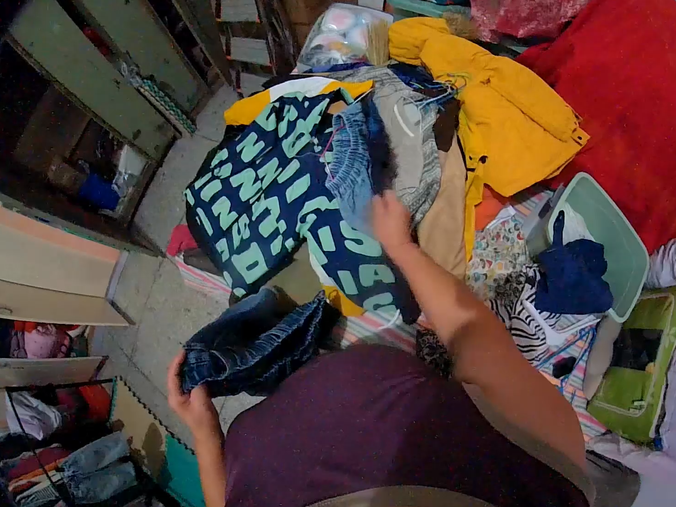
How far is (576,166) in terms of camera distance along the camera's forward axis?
57.3 cm

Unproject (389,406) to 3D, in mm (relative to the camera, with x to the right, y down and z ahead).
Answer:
(54, 171, 279)

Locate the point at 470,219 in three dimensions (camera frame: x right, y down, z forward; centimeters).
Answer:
(35.1, -9.4, 69.2)

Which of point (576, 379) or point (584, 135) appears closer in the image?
point (584, 135)

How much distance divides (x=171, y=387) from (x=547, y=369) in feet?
3.31

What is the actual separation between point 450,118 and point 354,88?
0.27m

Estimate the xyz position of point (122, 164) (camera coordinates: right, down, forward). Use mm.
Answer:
(-1479, -597, 1432)

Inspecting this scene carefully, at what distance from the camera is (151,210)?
1797 mm

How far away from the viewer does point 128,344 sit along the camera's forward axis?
1.44 m

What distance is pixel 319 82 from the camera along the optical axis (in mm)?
755

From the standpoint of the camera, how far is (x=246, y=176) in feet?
2.62

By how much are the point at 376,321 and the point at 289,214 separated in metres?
0.38

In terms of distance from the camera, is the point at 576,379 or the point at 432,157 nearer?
the point at 432,157

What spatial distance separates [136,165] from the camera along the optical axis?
157.4 centimetres

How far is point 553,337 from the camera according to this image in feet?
2.20

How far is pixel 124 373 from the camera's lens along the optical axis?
136.2 centimetres

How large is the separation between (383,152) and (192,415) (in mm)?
640

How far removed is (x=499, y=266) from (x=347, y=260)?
1.474 feet

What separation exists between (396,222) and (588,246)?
78.0cm

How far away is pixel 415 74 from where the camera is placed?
65.7 centimetres
